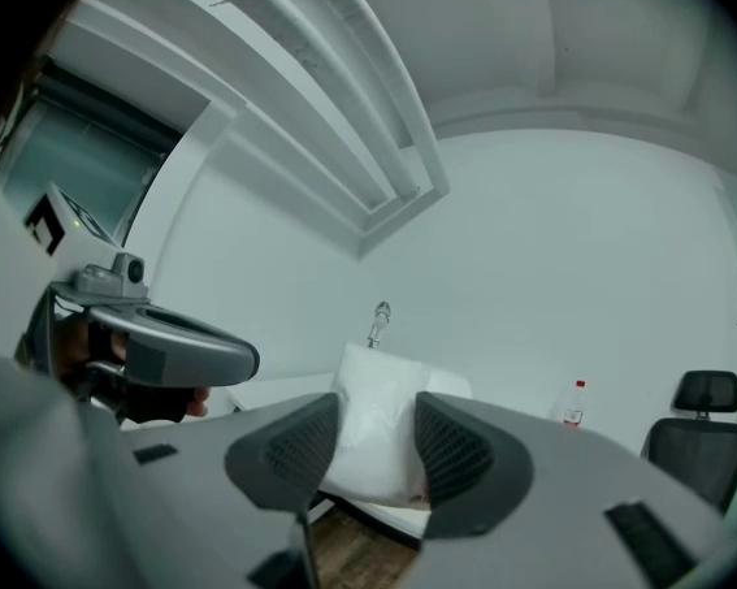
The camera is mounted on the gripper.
* **distance from the point at (497, 252) to the tissue pack @ (373, 412):** 0.929 m
* **the tissue pack @ (373, 412) depth (from camera):** 0.107 m
* **the point at (190, 269) camera range:** 0.520 m
* **range to the point at (497, 252):** 0.785 m
* **the point at (419, 316) vs the point at (342, 290) nearer:** the point at (419, 316)
* **the point at (368, 449) camera distance:** 0.099 m
